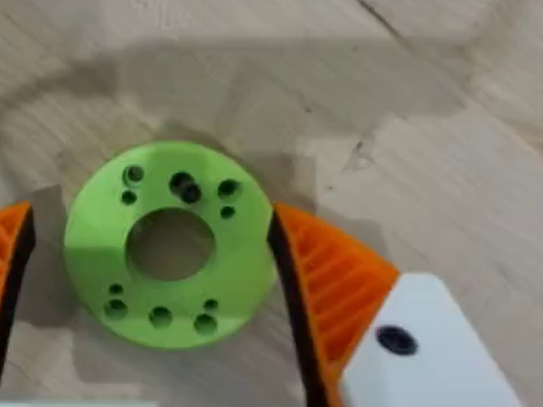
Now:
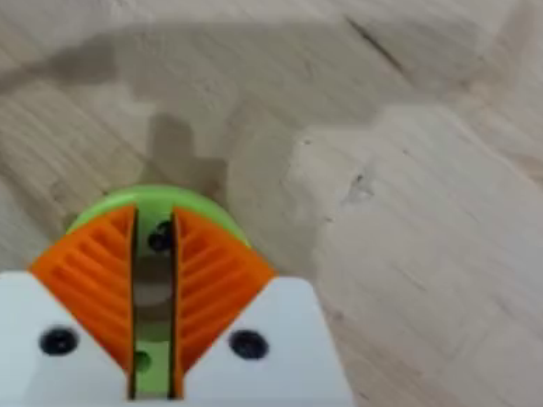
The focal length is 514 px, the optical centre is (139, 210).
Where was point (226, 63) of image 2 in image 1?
[227, 33]
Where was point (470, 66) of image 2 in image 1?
[467, 34]
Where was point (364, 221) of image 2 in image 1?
[364, 188]
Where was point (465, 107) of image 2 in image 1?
[462, 74]
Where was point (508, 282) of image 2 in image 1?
[510, 249]
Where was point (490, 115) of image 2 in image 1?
[487, 82]
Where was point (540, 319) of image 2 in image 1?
out of view
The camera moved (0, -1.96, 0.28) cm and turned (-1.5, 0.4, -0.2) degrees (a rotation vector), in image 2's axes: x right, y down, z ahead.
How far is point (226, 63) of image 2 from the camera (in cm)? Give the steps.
Match in image 1: (227, 33)
Lens distortion: small
With the camera's turn undone = (227, 33) rotated by (1.5, -0.4, 0.2) degrees = (225, 18)
Parallax in y = 18 - 63 = -45 px
Pixels from centre = 18 - 210 = -192 px
Depth = (focal length * move down - pixels from centre * move ahead) / parallax = (514 * (-1.96) - (-192) * 0.28) / (-45) = (-1007.44 - (-53.76)) / (-45) = -953.68 / (-45) = 21.2 cm
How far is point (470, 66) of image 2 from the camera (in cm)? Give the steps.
Match in image 1: (467, 34)
Lens distortion: small
With the camera's turn undone = (467, 34) rotated by (1.5, -0.4, 0.2) degrees = (466, 21)
Parallax in y = 21 - 66 = -45 px
Pixels from centre = 21 - 210 = -189 px
Depth = (focal length * move down - pixels from centre * move ahead) / parallax = (514 * (-1.96) - (-189) * 0.28) / (-45) = (-1007.44 - (-52.92)) / (-45) = -954.52 / (-45) = 21.2 cm
